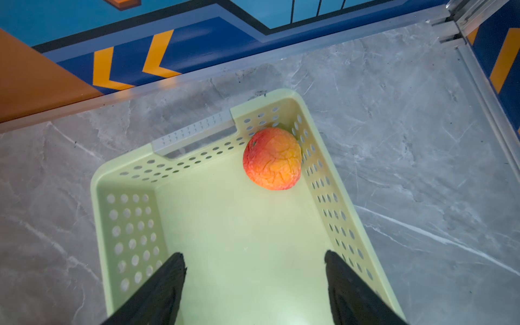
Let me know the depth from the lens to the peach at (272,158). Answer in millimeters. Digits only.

179

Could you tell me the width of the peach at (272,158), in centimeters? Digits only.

6.3

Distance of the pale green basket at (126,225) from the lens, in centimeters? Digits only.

18.6

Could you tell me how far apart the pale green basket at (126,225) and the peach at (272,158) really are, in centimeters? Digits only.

16.1

